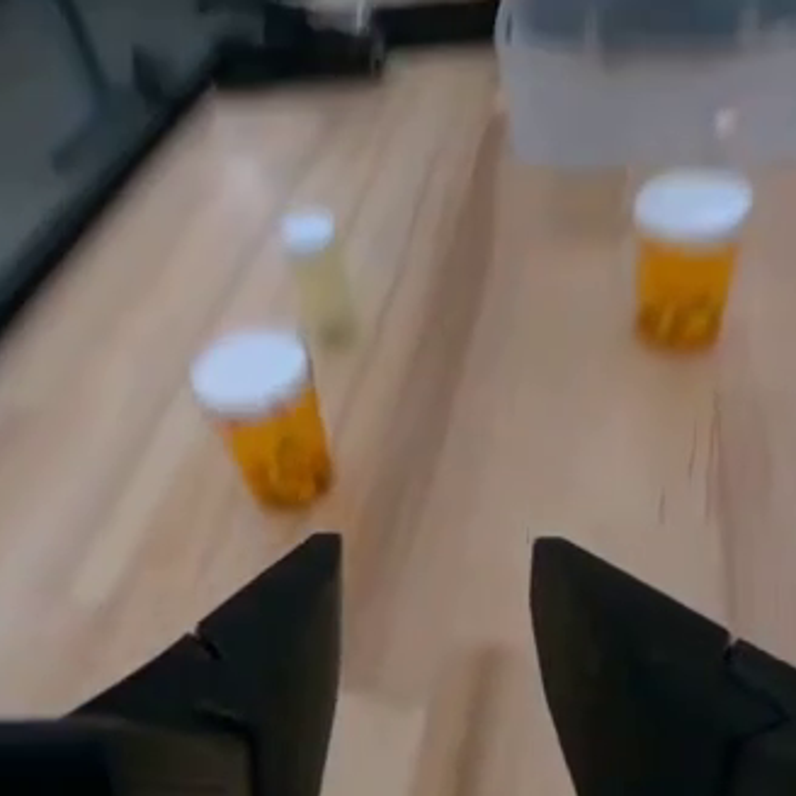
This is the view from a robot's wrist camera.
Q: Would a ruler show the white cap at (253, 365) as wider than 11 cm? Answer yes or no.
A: no
